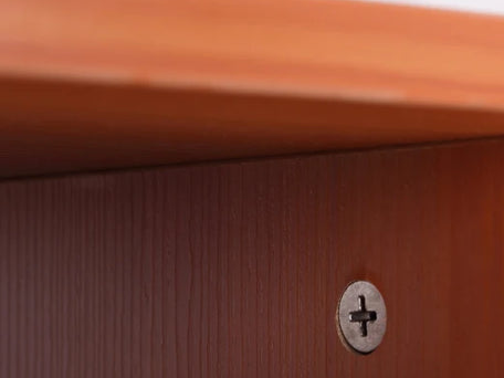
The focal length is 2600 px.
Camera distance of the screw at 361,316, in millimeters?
541 mm
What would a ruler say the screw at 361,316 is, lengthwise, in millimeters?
15 mm
